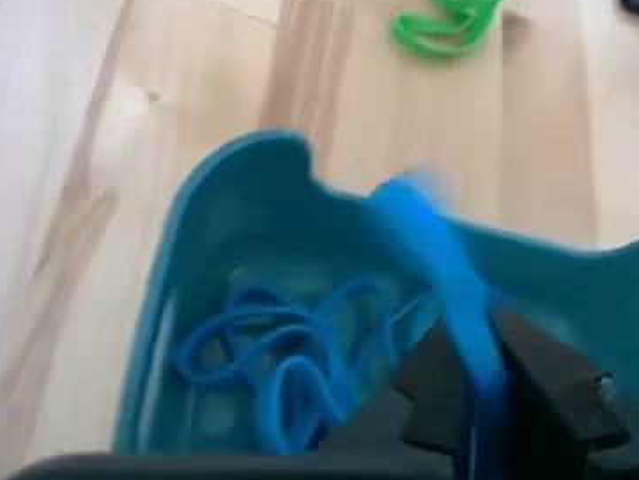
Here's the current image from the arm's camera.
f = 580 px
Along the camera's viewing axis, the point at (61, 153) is 17.2 cm out.
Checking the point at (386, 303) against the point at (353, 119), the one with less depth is the point at (386, 303).
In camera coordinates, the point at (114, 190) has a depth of 17.3 cm.
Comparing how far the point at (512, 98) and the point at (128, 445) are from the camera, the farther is the point at (512, 98).
